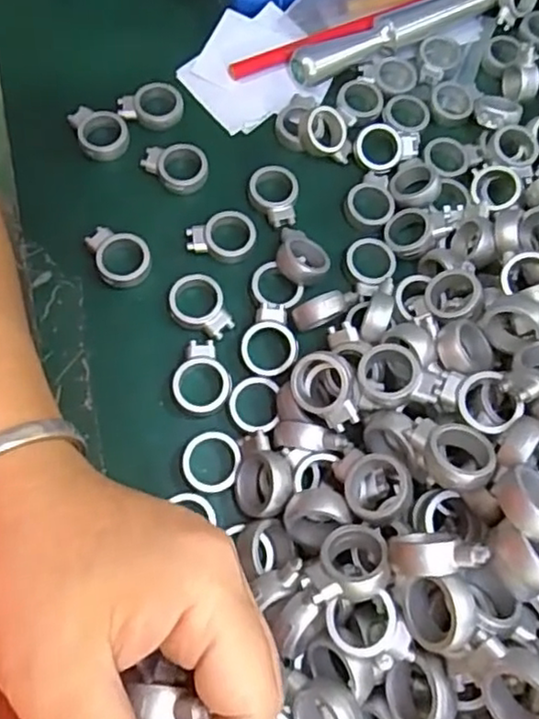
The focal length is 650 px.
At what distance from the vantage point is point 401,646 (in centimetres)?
24.4

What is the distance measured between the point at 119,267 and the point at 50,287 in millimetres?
35

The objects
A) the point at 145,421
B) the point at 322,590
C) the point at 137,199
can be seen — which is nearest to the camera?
the point at 322,590

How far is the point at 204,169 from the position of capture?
330 mm

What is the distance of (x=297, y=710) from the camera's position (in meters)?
0.26

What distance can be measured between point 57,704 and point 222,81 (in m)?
0.30

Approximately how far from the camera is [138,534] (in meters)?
0.19

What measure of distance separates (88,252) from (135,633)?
191 millimetres

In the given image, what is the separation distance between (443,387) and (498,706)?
0.11 meters

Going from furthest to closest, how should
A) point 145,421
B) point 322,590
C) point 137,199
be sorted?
point 137,199 > point 145,421 > point 322,590

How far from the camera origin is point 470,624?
22.9 centimetres

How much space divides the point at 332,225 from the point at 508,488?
16.1cm

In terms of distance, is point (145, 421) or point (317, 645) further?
point (145, 421)

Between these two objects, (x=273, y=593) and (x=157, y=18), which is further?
(x=157, y=18)

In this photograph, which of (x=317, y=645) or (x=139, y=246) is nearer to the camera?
(x=317, y=645)

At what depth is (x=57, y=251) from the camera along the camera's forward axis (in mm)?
321

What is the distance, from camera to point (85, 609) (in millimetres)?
180

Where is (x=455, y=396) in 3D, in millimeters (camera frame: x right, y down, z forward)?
(76, 14, 265)

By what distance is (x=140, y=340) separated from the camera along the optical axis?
314mm

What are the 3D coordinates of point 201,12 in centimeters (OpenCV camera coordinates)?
(-4.1, -20.6, 36.2)

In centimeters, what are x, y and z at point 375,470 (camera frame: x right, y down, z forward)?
(4.4, 4.5, 27.5)

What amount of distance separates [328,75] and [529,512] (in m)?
0.25

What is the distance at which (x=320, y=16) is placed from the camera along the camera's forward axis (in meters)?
0.36
